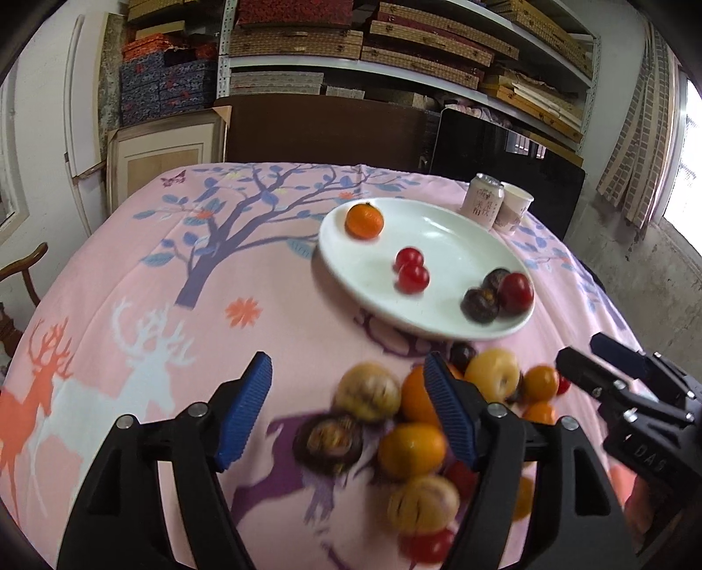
The mandarin seen at (364, 221) appears at a camera distance of 31 centimetres.
The distance from the camera to the white plate seen at (443, 239) is 37 centimetres.
To fit around the mandarin seen at (364, 221), the fingers should spread 5 centimetres.
